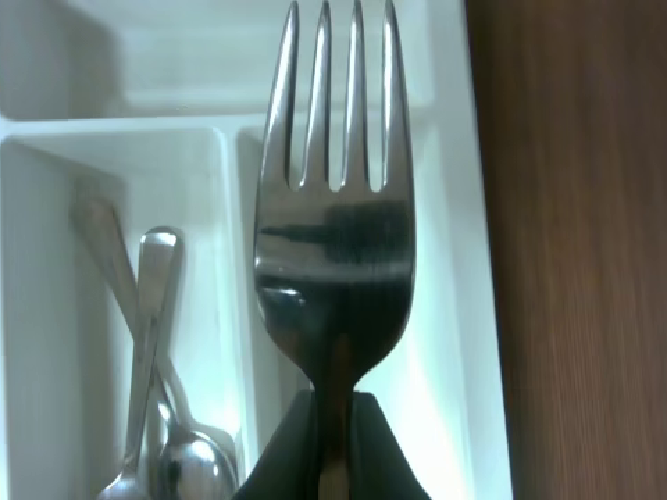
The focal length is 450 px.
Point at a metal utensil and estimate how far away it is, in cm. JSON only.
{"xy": [332, 236], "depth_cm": 9.0}
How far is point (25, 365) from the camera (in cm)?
20.0
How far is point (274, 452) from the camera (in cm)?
6.7
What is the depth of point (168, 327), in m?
0.242
